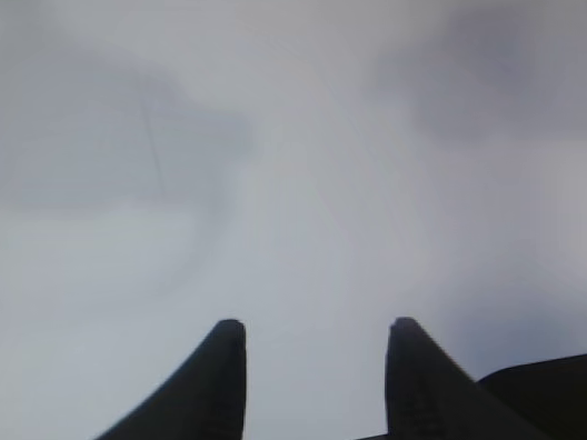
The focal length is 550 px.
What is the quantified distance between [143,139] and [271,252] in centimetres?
8.1

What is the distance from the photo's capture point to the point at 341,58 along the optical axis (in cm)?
26.1

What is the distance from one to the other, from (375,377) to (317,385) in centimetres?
3.0

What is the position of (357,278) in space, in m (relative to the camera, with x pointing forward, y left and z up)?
(0.276, -0.032, -0.030)

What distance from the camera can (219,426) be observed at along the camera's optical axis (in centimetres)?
9.2

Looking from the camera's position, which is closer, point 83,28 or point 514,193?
point 83,28

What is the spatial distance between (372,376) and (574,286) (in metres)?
0.116

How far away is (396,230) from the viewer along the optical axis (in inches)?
10.80

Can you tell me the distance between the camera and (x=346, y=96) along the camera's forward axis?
26.3 cm

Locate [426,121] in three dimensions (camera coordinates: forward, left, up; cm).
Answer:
(26.8, -6.6, 4.9)

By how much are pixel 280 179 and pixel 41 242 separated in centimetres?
11.6

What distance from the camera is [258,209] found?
26.7 centimetres

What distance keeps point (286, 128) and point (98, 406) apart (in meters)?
0.164

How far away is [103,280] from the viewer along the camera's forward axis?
266 mm

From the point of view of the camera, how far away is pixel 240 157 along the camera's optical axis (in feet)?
0.864

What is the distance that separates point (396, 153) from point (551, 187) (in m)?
0.083

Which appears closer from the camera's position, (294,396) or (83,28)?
(83,28)

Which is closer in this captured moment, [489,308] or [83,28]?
[83,28]

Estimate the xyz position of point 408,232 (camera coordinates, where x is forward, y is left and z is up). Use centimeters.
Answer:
(27.5, -5.8, -0.6)

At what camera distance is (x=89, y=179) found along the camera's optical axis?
0.851ft

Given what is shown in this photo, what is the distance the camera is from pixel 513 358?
0.289 meters
